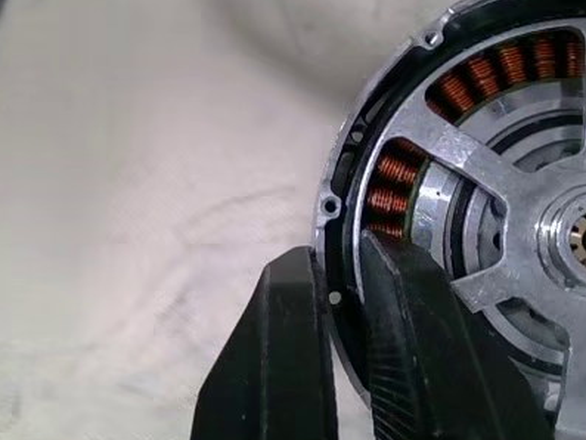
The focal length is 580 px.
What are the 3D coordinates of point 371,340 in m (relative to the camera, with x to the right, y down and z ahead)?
(0.011, 0.017, 0.084)

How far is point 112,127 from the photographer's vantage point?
15.5 centimetres

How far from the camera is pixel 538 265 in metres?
0.102

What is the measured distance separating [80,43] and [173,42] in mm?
26

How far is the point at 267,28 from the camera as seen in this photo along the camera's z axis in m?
0.155

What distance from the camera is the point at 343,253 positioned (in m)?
0.109

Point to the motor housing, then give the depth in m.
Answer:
[530, 250], 0.103 m

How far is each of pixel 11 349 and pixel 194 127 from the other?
7.4 cm

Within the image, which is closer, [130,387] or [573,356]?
[573,356]

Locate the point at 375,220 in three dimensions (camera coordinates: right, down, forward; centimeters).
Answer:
(1.5, 0.0, 11.0)

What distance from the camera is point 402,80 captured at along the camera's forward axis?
4.76 inches

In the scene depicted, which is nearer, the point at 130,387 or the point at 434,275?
the point at 434,275

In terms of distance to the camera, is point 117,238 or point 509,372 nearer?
point 509,372

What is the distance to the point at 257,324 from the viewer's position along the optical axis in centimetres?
7.2

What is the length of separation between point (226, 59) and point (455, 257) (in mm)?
82

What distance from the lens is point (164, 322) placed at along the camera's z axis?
0.147 metres

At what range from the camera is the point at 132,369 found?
14.6cm
